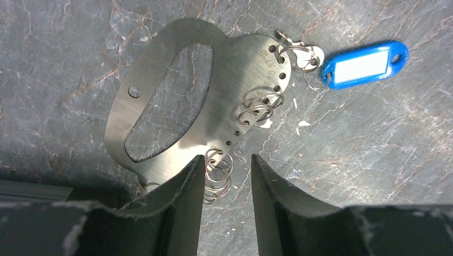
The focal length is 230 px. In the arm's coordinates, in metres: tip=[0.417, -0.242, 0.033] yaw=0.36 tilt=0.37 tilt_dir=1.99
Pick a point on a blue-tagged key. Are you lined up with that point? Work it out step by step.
Blue-tagged key: at (364, 66)
Spot straight below the gripper: (227, 142)
Error right in the image ~ 0.081 m
Error up in the image ~ 0.055 m
Image right, in the arm's axes = (cos(yaw), sin(yaw)) = (cos(0.36), sin(0.36)) = (0.936, 0.352)
Image up, in the arm's axes = (-sin(yaw), cos(yaw)) = (-0.352, 0.936)
Move = error right * image right + error up * image up = 0.081 * (0.936, 0.352) + 0.055 * (-0.352, 0.936) = (0.056, 0.080) m
Target = tip + move = (0.417, -0.242) + (0.056, 0.080) = (0.473, -0.162) m
Distance to move = sqrt(0.056**2 + 0.080**2) = 0.098 m
Lined up (within 0.02 m)? 0.098 >= 0.02, so no
